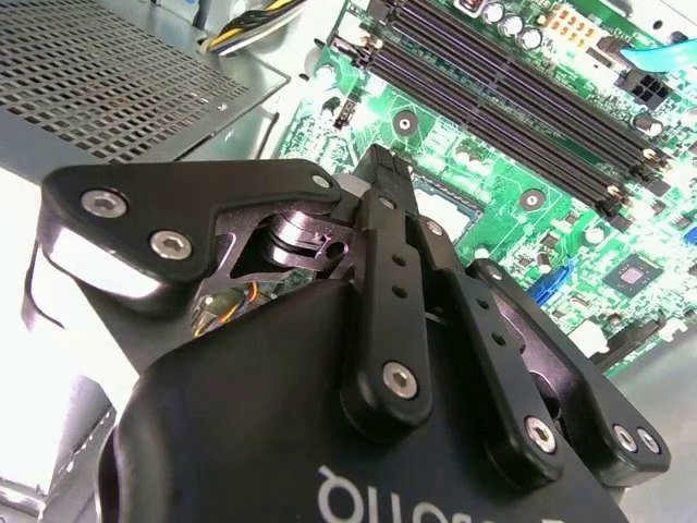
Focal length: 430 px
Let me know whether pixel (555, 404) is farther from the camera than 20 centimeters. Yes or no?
no

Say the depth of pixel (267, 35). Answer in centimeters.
Approximately 20.4 centimeters.

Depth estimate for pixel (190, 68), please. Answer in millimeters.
170 millimeters or so.

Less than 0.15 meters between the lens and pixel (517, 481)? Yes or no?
yes

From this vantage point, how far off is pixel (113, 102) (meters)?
I'd say 0.126 meters.

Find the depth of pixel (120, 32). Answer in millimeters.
164 millimeters.

